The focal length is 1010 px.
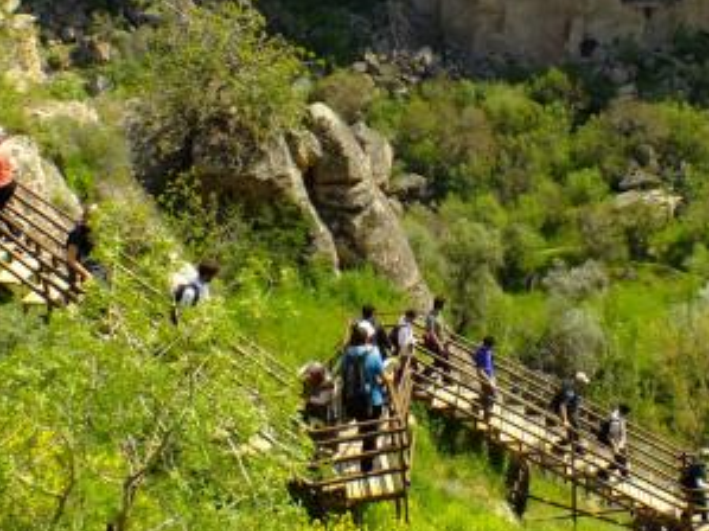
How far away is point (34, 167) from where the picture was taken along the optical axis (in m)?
14.6

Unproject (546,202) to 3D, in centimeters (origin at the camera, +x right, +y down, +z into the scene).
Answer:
(820, -273, 4347)

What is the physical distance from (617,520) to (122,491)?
10.3 metres

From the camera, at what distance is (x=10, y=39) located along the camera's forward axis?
20102 mm

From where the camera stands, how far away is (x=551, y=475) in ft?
51.0

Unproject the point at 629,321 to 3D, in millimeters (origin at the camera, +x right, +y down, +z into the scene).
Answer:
(9614, 1881, 36160)

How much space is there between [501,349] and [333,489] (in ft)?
66.3

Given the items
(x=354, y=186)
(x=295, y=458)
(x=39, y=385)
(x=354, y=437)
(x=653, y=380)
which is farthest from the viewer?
(x=653, y=380)

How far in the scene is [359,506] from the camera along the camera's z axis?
11525 millimetres

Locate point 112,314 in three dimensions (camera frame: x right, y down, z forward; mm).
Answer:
(-1644, 323, 6893)

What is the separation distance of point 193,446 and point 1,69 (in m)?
14.2

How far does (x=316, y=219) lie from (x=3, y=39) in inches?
301

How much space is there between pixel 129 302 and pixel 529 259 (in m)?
33.9

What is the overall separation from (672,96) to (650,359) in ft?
74.3

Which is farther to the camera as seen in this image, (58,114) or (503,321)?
(503,321)

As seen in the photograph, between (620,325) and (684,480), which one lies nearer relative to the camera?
(684,480)

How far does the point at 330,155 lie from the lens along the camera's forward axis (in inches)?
755

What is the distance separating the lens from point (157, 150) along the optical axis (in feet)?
57.7

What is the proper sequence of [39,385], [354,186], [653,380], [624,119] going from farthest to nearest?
[624,119]
[653,380]
[354,186]
[39,385]

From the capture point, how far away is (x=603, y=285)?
38662 millimetres

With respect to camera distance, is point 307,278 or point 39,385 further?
point 307,278

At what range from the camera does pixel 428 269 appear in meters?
32.5

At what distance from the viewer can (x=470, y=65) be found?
5383 centimetres
